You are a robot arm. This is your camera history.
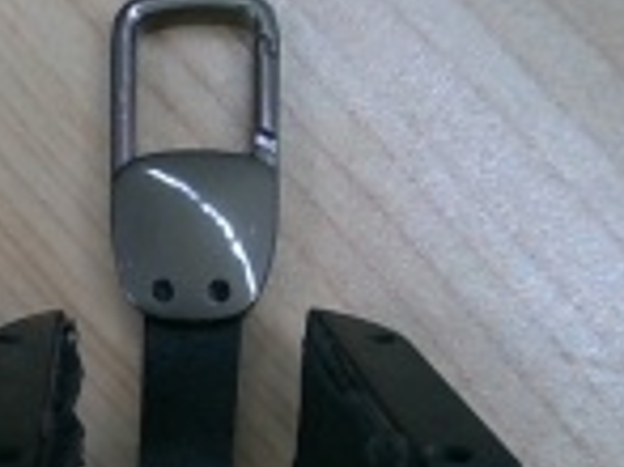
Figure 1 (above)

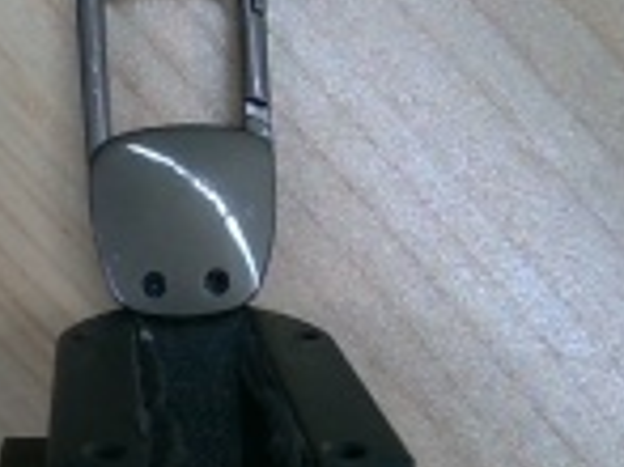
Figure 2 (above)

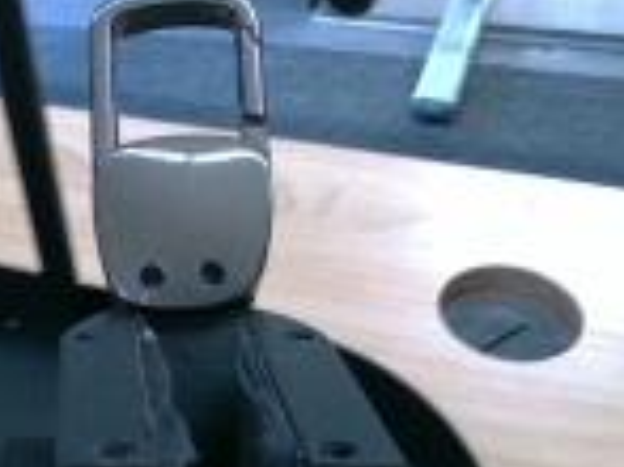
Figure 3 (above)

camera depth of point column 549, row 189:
42.0 centimeters
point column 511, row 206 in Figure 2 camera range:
11.8 centimeters
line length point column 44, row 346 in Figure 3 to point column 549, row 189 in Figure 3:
22.3 centimeters
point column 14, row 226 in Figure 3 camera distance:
38.5 centimeters
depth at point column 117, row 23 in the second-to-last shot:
11.0 centimeters
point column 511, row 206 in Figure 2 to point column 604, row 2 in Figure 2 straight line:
2.6 centimeters
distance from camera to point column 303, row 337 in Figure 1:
11.2 centimeters
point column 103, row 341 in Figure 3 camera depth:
9.3 centimeters
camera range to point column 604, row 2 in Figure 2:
12.1 centimeters
